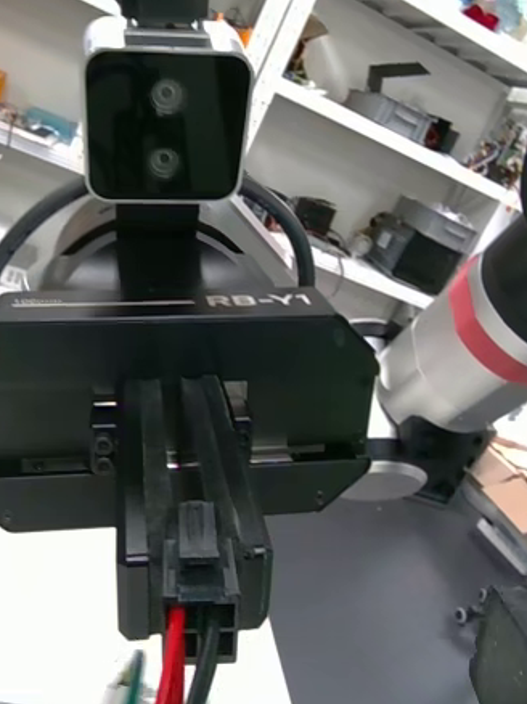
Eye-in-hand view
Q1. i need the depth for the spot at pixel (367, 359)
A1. 0.174 m.

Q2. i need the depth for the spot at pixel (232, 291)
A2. 0.181 m.

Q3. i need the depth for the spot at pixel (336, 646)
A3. 1.838 m.

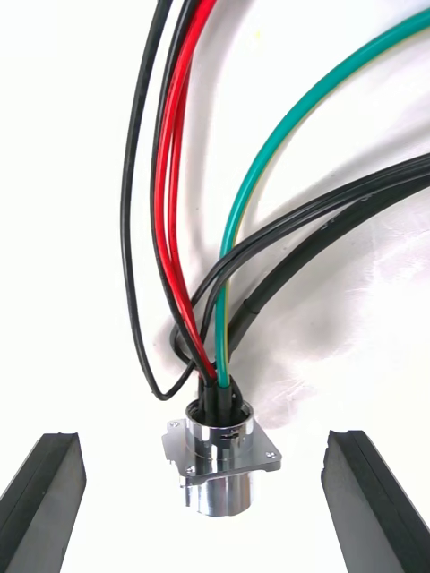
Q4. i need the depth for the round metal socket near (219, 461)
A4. 0.105 m.

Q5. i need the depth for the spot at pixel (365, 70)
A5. 0.067 m.

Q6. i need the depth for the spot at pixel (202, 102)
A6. 0.076 m.

